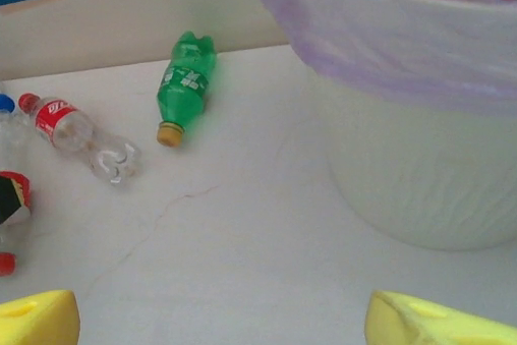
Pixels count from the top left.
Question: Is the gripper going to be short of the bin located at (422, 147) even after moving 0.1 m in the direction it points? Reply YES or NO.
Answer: YES.

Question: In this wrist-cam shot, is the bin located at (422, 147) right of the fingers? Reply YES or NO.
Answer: YES.

